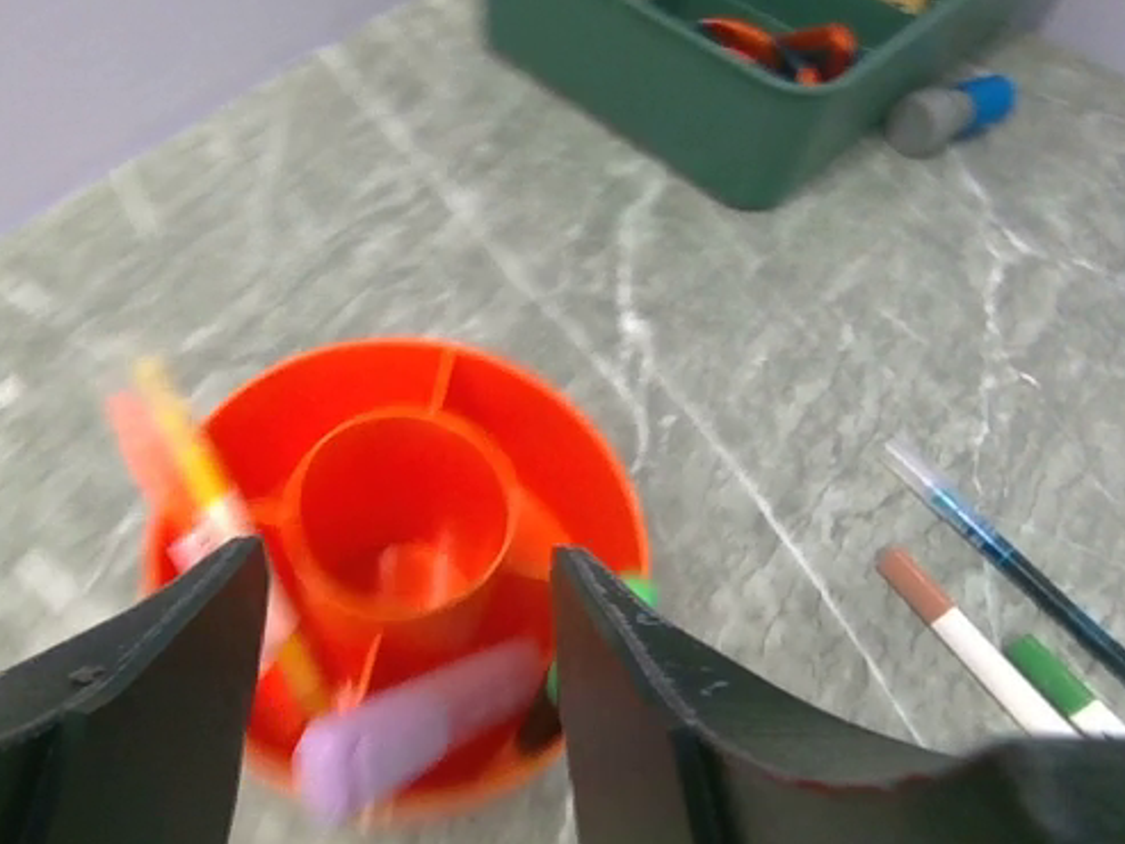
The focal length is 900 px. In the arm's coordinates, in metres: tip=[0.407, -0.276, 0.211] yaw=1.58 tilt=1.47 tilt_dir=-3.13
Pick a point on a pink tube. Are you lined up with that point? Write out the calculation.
Pink tube: pixel (359, 753)
Where the gripper would land if lowered straight down: (424, 741)
Error right in the picture ≈ -0.014 m
Error up in the picture ≈ -0.009 m
Picture right, in the arm's axes = (cos(yaw), sin(yaw)) = (cos(1.58), sin(1.58)) = (-0.009, 1.000)
Picture up, in the arm's axes = (-sin(yaw), cos(yaw)) = (-1.000, -0.009)
Move = error right · picture right + error up · picture up = -0.014 · (-0.009, 1.000) + (-0.009) · (-1.000, -0.009) = (0.009, -0.014) m
Goal = tip + move = (0.407, -0.276) + (0.009, -0.014) = (0.416, -0.290) m
Distance to move = √(0.009² + (-0.014)²) = 0.017 m
Lined up (within 0.02 m)? 0.017 < 0.02, so yes
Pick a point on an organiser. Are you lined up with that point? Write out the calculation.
Organiser: pixel (745, 131)
Where the gripper would land if lowered straight down: (424, 741)
Error right in the picture ≈ 0.145 m
Error up in the picture ≈ 0.304 m
Picture right, in the arm's axes = (cos(yaw), sin(yaw)) = (cos(1.58), sin(1.58)) = (-0.009, 1.000)
Picture up, in the arm's axes = (-sin(yaw), cos(yaw)) = (-1.000, -0.009)
Move = error right · picture right + error up · picture up = 0.145 · (-0.009, 1.000) + 0.304 · (-1.000, -0.009) = (-0.305, 0.142) m
Goal = tip + move = (0.407, -0.276) + (-0.305, 0.142) = (0.102, -0.134) m
Distance to move = √((-0.305)² + 0.142²) = 0.336 m
Lined up (within 0.02 m)? 0.336 ≥ 0.02, so no
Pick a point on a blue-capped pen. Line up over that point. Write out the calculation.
Blue-capped pen: pixel (907, 464)
Where the gripper would land if lowered straight down: (424, 741)
Error right in the picture ≈ 0.203 m
Error up in the picture ≈ 0.148 m
Picture right, in the arm's axes = (cos(yaw), sin(yaw)) = (cos(1.58), sin(1.58)) = (-0.009, 1.000)
Picture up, in the arm's axes = (-sin(yaw), cos(yaw)) = (-1.000, -0.009)
Move = error right · picture right + error up · picture up = 0.203 · (-0.009, 1.000) + 0.148 · (-1.000, -0.009) = (-0.150, 0.202) m
Goal = tip + move = (0.407, -0.276) + (-0.150, 0.202) = (0.257, -0.074) m
Distance to move = √((-0.150)² + 0.202²) = 0.252 m
Lined up to begin with (within 0.02 m)? 0.252 ≥ 0.02, so no
